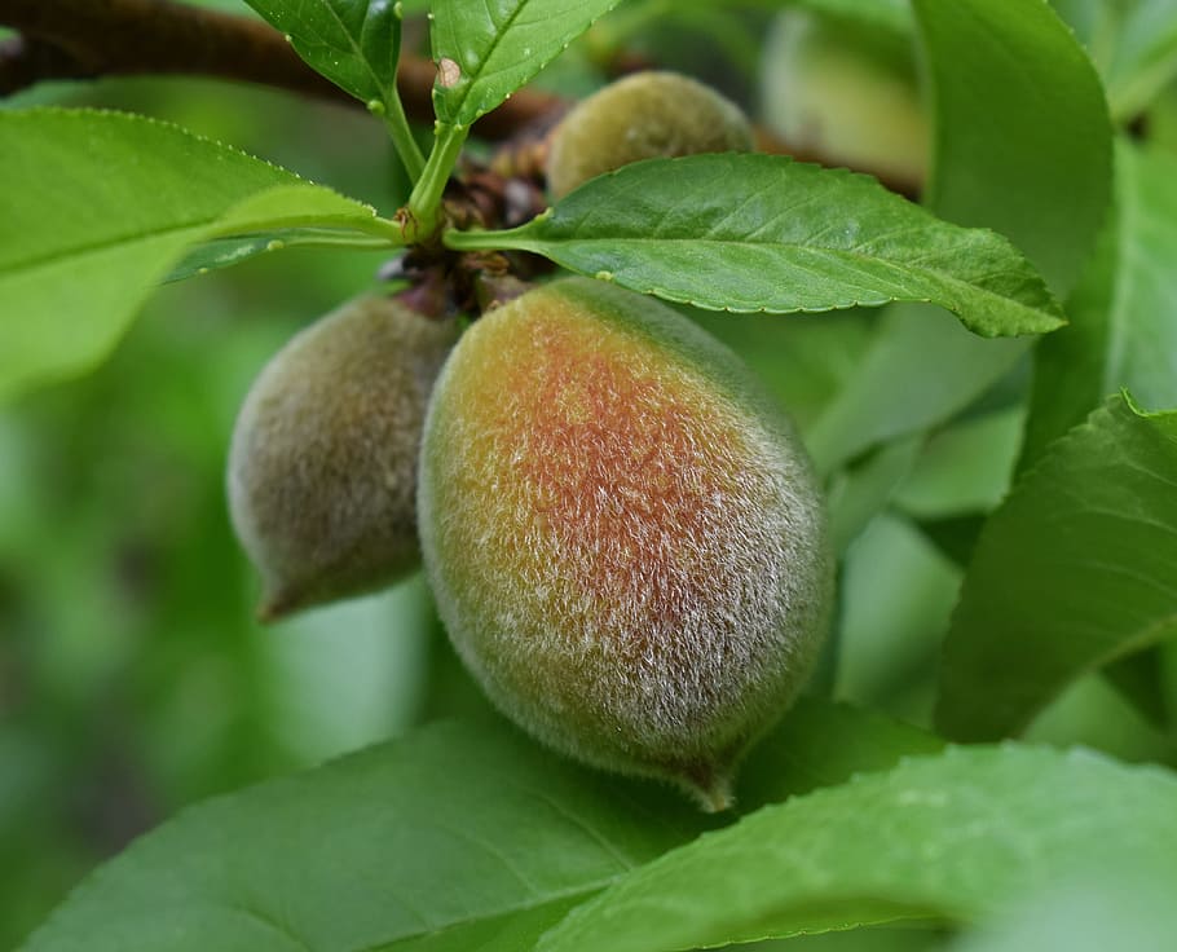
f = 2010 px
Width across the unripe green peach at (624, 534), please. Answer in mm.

30

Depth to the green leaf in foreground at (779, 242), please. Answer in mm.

153

